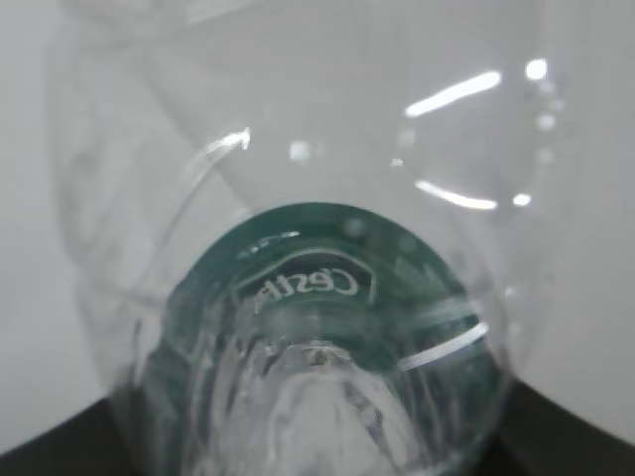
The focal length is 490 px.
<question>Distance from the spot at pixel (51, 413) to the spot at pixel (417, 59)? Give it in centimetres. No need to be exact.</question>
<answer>about 32 centimetres</answer>
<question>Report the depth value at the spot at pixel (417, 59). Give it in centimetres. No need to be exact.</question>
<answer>about 36 centimetres</answer>
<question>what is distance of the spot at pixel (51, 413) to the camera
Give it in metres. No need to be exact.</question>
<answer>about 0.24 metres</answer>
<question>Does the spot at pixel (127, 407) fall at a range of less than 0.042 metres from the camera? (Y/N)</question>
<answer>N</answer>
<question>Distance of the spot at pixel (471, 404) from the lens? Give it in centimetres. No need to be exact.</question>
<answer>about 7 centimetres</answer>
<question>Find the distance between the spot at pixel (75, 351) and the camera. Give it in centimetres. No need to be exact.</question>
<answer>about 27 centimetres</answer>
